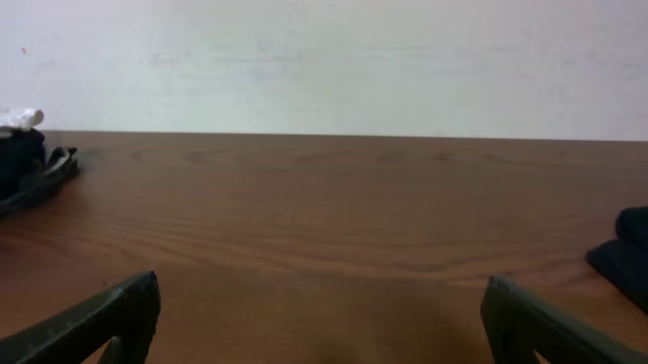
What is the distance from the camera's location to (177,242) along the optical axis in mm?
377

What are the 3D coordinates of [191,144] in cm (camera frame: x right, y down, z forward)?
(-24.4, -6.9, 62.0)

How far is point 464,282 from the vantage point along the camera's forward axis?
310 millimetres

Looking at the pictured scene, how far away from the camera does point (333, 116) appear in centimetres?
60.6

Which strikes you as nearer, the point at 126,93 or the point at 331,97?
the point at 331,97

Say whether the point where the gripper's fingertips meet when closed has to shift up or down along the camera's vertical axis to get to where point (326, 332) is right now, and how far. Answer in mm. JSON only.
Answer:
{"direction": "down", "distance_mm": 91}

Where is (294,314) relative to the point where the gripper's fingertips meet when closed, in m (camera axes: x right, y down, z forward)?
(-0.023, 0.083, 0.192)

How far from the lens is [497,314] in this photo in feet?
0.289

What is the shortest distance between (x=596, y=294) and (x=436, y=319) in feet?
0.492

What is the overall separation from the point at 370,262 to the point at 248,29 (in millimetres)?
439

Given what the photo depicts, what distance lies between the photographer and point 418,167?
1.666ft

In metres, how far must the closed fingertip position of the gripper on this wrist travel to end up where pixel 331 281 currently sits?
0.232

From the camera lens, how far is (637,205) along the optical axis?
0.401 meters

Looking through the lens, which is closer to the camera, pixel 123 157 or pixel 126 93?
pixel 123 157

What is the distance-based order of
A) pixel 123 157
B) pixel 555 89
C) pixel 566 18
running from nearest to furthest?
1. pixel 566 18
2. pixel 555 89
3. pixel 123 157

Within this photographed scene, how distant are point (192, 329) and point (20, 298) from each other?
0.183 metres

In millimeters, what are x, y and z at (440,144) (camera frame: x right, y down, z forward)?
(209, -63, 573)

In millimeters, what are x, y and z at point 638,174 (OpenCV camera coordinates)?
(452, -9, 464)

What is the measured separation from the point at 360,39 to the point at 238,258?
1.297ft

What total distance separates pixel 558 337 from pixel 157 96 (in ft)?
2.327

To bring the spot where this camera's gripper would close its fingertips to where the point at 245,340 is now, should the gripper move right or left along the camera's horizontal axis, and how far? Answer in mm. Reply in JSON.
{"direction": "left", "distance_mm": 62}

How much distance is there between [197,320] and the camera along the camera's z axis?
28.5 centimetres

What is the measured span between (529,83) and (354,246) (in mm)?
415

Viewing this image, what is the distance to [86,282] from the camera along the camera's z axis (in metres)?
0.327

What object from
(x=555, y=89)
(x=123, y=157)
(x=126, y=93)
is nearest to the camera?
(x=555, y=89)

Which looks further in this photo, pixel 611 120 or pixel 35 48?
pixel 35 48

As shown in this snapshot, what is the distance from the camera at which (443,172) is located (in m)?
0.489
